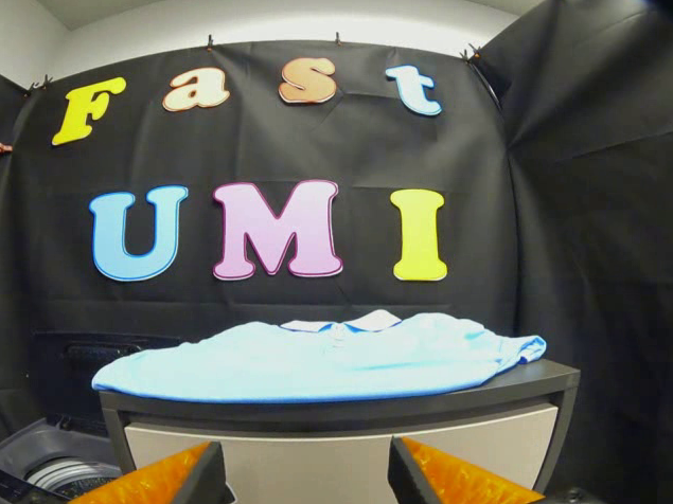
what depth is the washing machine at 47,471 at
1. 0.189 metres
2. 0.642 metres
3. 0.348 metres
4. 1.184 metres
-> 3
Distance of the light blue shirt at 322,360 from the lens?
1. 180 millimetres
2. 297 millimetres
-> 2
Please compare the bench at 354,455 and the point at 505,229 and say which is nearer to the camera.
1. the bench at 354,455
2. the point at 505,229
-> 1
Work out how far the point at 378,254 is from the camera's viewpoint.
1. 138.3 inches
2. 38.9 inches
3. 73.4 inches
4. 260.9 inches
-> 2
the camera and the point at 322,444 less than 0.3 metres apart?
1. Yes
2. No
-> 1
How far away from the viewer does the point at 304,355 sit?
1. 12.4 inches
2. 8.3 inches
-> 1
